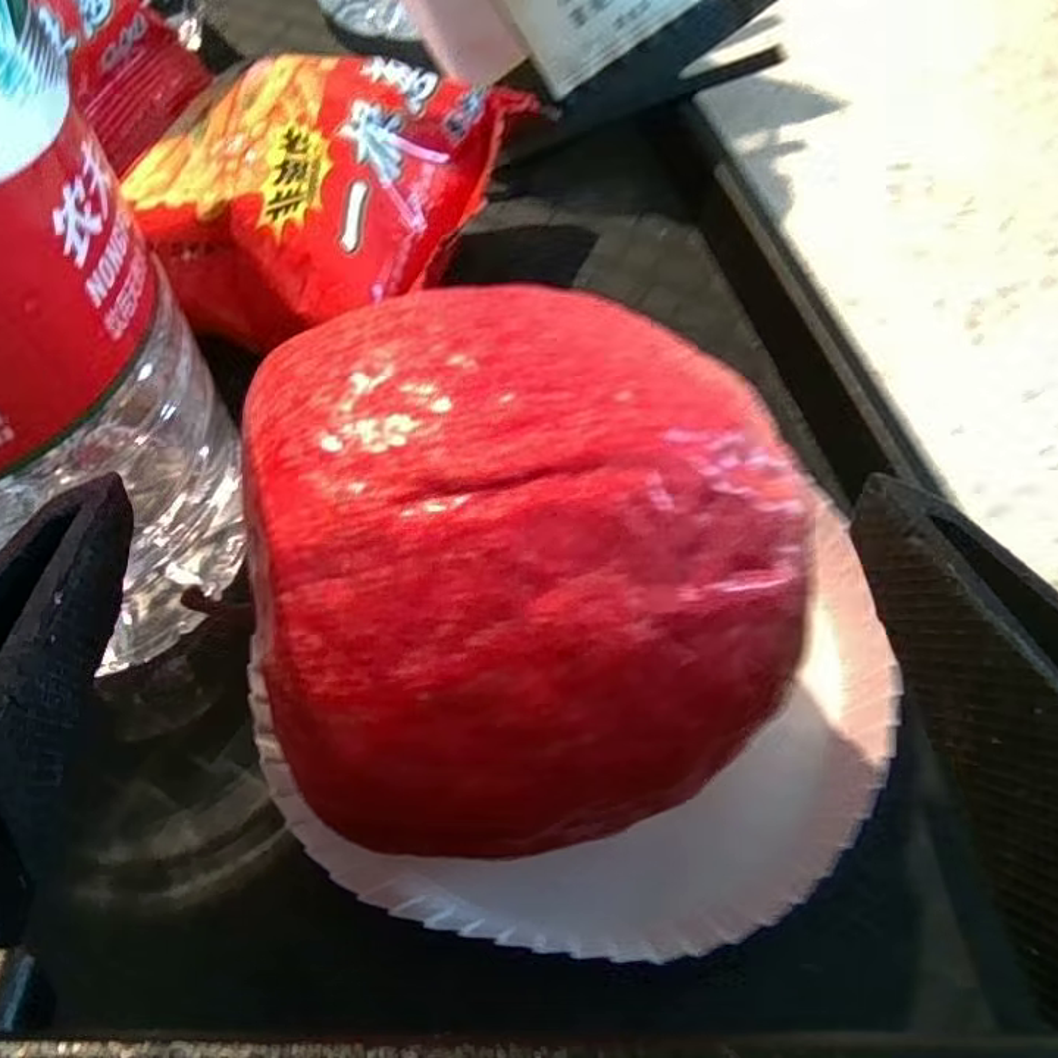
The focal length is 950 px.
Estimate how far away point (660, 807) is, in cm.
12.1
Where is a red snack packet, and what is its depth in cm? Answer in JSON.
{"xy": [307, 188], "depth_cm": 18.5}
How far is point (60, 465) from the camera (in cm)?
13.5
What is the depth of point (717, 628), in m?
0.108
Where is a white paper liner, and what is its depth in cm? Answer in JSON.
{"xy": [654, 894], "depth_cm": 13.6}
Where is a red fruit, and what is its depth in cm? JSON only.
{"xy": [529, 494], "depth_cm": 10.5}
